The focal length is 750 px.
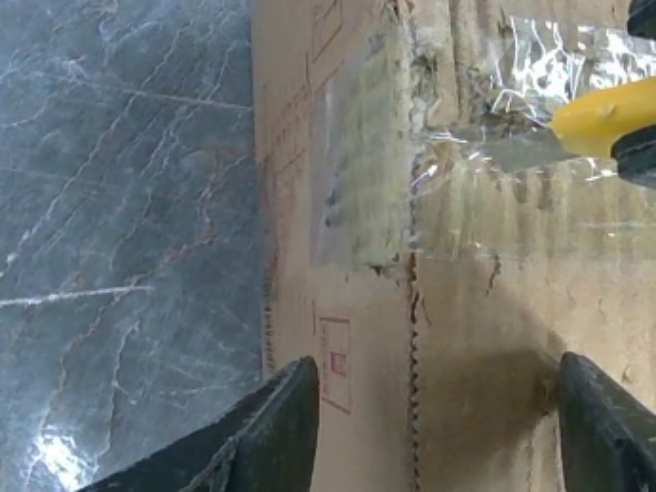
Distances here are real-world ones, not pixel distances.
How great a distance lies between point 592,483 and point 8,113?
267 millimetres

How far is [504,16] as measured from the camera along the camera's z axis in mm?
144

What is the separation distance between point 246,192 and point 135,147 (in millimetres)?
46

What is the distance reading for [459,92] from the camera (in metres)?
0.140

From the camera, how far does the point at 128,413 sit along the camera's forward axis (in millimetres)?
303

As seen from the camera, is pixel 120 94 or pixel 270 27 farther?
pixel 120 94

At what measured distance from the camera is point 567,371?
5.15 inches

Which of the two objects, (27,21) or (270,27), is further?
(27,21)

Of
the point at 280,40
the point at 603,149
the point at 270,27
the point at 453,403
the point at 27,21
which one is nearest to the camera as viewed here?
the point at 603,149

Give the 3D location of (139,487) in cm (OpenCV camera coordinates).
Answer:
(-2.1, 2.8, 8.8)

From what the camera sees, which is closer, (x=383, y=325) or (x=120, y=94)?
(x=383, y=325)

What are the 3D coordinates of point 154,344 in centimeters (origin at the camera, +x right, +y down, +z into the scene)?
(-6.7, 4.0, 30.7)

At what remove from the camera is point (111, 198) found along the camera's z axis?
30.9 centimetres

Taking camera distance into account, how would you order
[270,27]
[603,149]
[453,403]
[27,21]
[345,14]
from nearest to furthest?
1. [603,149]
2. [453,403]
3. [345,14]
4. [270,27]
5. [27,21]

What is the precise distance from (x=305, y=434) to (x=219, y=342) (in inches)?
7.14

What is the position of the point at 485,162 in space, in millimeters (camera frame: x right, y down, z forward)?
(30, -16, 140)

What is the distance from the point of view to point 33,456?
0.295m

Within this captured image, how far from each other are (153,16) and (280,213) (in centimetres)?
11.1

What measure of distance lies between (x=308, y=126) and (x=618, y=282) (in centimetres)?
10.0

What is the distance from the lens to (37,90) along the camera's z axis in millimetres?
306

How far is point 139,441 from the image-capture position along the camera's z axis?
30.3 centimetres

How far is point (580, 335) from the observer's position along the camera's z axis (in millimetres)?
144

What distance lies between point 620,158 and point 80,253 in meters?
0.250
